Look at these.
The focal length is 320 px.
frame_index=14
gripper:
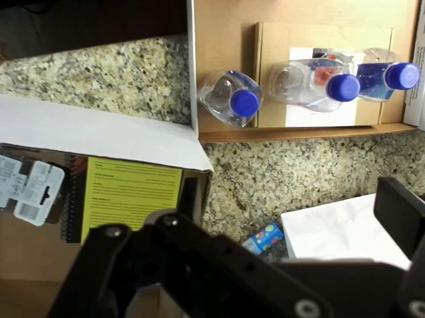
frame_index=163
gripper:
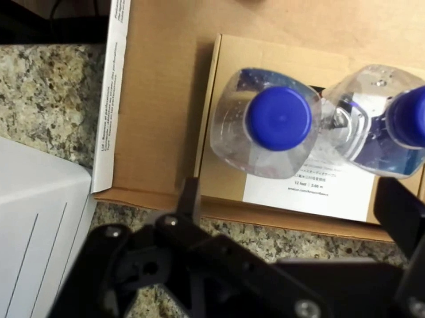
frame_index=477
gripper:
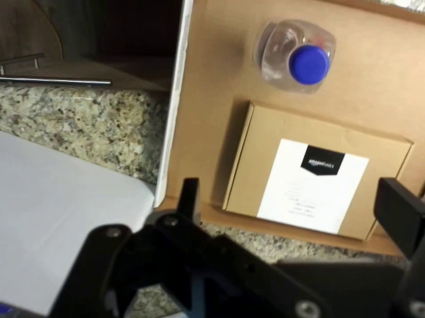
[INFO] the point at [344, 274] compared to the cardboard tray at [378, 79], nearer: The point at [344, 274].
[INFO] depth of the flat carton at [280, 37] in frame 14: 49 centimetres.
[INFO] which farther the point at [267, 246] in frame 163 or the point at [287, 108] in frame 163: The point at [267, 246] in frame 163.
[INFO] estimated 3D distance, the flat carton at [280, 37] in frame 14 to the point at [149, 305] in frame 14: 48 centimetres.
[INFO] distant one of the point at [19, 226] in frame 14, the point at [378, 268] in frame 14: The point at [19, 226] in frame 14.
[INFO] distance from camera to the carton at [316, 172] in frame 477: 45 centimetres.
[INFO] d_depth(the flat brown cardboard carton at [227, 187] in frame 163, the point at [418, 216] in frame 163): 21 centimetres.
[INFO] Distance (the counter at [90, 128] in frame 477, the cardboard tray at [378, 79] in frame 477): 40 centimetres.
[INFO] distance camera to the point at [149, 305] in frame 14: 55 centimetres.
